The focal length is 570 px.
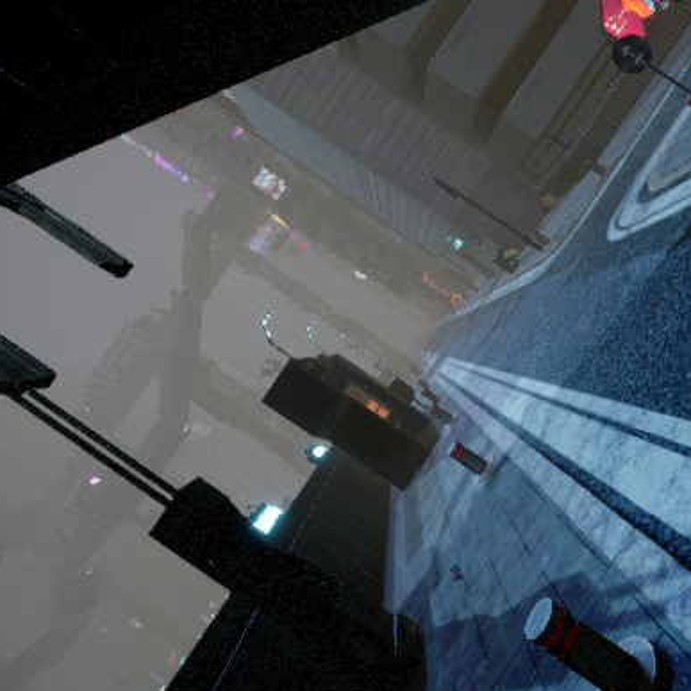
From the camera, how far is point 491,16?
18593mm

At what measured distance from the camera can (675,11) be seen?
1794 centimetres

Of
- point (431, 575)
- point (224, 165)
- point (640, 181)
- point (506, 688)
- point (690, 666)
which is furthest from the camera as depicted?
point (224, 165)

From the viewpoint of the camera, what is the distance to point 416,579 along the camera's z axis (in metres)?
7.89

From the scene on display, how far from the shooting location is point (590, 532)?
166 inches

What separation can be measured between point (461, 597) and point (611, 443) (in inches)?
92.8

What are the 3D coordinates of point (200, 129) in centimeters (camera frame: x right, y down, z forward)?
(-1124, -1725, 4605)

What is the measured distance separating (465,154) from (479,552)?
19524 mm

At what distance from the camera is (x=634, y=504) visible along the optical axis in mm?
3975

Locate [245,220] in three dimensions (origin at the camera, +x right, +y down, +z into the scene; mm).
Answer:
(-11818, -15361, 70549)

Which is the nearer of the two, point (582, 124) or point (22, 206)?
point (22, 206)

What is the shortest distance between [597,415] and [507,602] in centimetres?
197

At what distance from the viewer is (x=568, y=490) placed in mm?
5018

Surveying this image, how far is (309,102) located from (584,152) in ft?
36.8

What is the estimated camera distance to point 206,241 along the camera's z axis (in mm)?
65027

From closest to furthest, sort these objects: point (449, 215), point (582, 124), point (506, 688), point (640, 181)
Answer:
point (506, 688) < point (640, 181) < point (582, 124) < point (449, 215)

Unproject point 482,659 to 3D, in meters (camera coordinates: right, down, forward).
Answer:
(1.15, 2.56, 4.66)

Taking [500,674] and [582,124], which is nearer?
[500,674]

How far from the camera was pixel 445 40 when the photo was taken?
61.5 ft

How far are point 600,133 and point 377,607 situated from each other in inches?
689

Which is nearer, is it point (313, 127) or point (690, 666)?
point (690, 666)

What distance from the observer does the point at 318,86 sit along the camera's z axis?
23216 millimetres

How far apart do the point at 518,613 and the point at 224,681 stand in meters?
2.74
